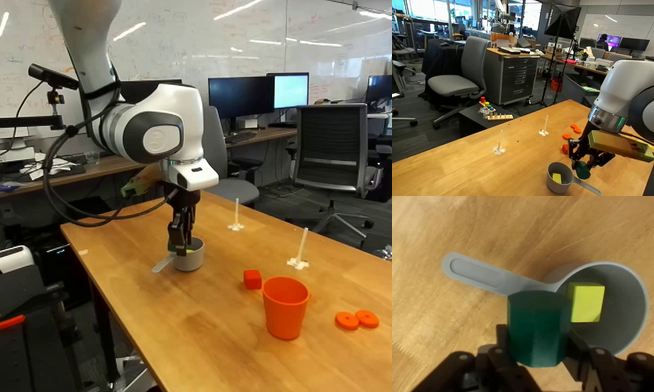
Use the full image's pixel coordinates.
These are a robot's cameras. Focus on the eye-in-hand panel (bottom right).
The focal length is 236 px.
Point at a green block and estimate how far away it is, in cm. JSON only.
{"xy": [539, 327], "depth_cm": 13.9}
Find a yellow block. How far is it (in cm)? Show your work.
Position in the image: (587, 303)
Edges: (586, 282), (586, 322)
Size in pixels = 322 − 282 = 40 px
Physical size ≈ 3.4 cm
Depth = focal length × physical size ÷ size in pixels = 236 × 3.4 ÷ 40 = 20.1 cm
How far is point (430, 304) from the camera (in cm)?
23.5
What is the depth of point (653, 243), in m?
0.238
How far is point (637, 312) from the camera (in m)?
0.197
